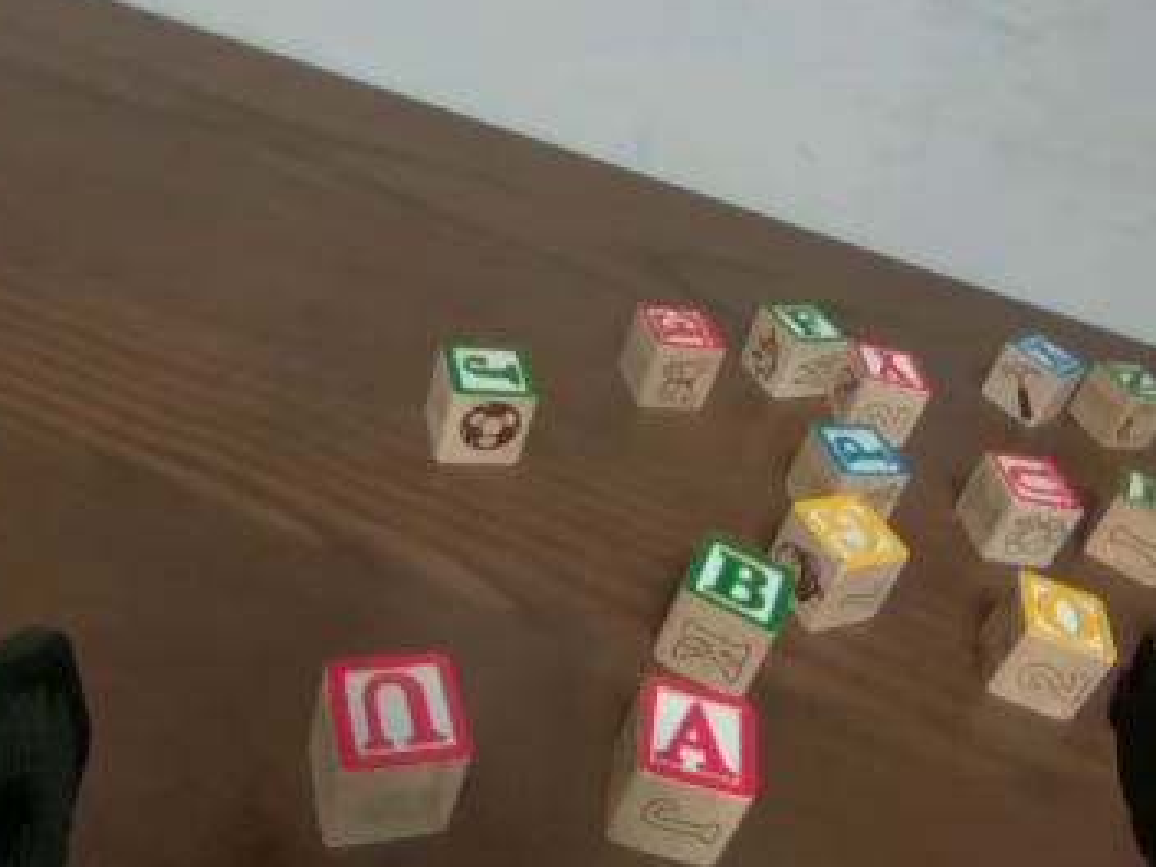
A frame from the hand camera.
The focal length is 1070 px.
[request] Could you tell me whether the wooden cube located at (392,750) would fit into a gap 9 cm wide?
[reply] Yes.
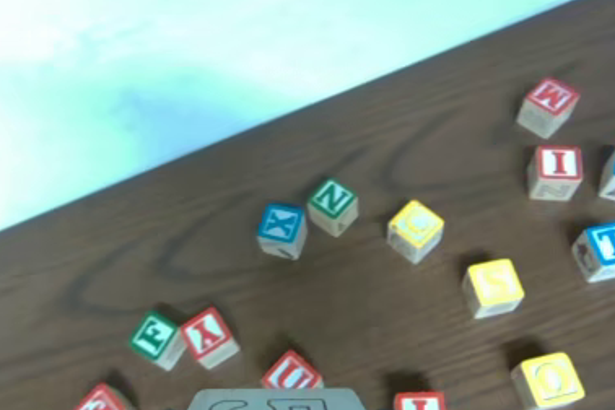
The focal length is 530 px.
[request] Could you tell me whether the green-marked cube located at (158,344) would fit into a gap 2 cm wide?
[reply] No.
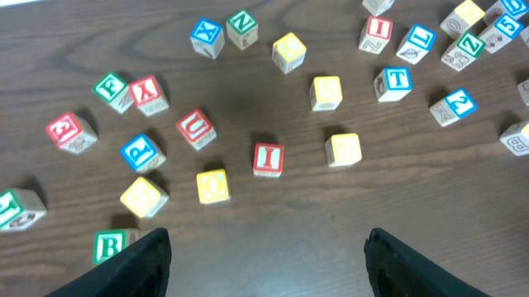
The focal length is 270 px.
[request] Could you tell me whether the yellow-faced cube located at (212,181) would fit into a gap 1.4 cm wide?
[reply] No.
